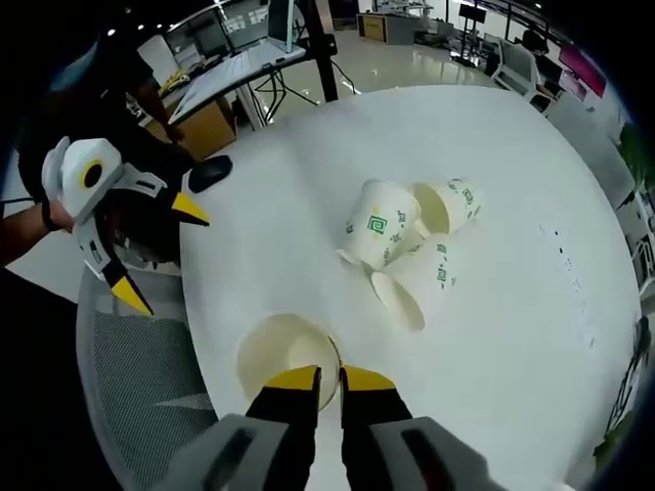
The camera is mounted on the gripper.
> Where is the black mouse relative to the cup in the image, left or right?
left
> With the black mouse as the destination, does the cup travel closer to the camera or farther from the camera?
farther
> The gripper's maximum opening is 0.03 m. Is the cup too wide to go between the fingers? Reply YES or NO.
YES
